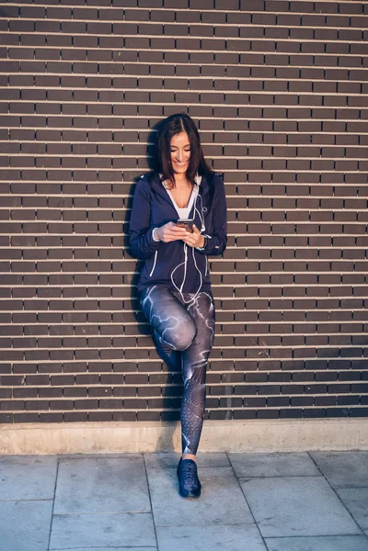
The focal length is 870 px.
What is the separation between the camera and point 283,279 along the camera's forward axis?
19.0 feet

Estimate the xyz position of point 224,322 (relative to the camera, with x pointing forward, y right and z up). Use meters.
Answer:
(5.77, 0.27, -0.32)

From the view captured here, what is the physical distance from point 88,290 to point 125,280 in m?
0.25

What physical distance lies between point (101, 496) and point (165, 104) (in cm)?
246

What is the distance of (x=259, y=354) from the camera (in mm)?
5836

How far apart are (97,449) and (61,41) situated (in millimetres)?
2663

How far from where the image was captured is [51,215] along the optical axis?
18.3 feet

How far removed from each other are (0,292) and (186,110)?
168 cm

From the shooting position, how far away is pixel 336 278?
5840 mm

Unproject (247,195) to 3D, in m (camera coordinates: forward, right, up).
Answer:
(5.68, 0.41, 0.53)

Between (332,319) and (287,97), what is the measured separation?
1.51m

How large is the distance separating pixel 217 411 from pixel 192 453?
61 centimetres

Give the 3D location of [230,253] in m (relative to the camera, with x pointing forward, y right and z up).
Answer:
(5.71, 0.31, 0.15)

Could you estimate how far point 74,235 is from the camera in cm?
561

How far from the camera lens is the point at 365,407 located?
19.7 feet

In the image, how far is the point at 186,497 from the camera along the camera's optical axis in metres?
5.07

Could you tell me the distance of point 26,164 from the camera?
5.52 m

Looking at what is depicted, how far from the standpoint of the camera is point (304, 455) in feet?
19.2
